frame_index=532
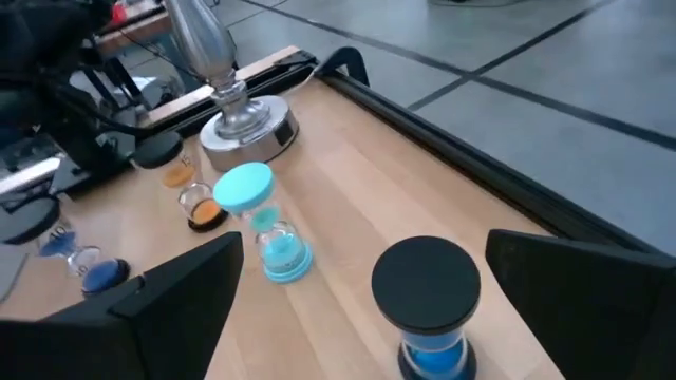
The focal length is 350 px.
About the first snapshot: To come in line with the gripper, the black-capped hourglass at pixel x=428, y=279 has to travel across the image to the left.
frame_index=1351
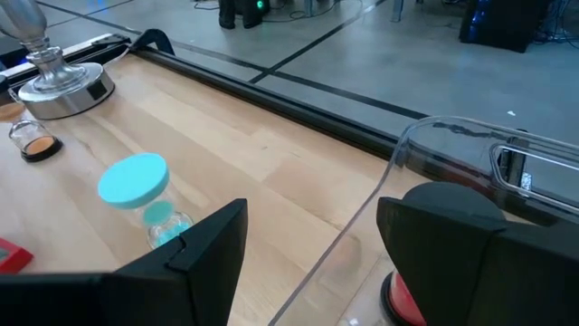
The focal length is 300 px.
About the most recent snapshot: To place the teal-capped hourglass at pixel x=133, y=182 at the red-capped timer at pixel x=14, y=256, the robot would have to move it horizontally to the left in the image.
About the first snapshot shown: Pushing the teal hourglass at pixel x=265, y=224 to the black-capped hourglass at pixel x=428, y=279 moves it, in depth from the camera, closer
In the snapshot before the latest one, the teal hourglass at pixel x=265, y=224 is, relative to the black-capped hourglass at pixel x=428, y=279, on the left.
